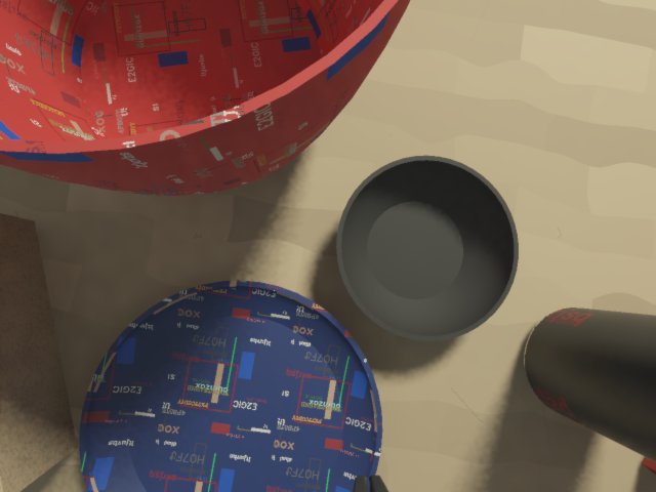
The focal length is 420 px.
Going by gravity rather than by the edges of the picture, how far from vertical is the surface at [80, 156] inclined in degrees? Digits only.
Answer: 0
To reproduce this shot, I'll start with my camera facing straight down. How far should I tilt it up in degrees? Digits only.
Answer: 6
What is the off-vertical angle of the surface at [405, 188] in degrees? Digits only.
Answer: 46
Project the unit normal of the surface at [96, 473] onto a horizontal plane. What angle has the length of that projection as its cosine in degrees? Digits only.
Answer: 49
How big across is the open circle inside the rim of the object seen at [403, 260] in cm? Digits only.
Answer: 7.8
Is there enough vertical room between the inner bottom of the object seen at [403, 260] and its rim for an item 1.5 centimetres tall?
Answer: Yes.
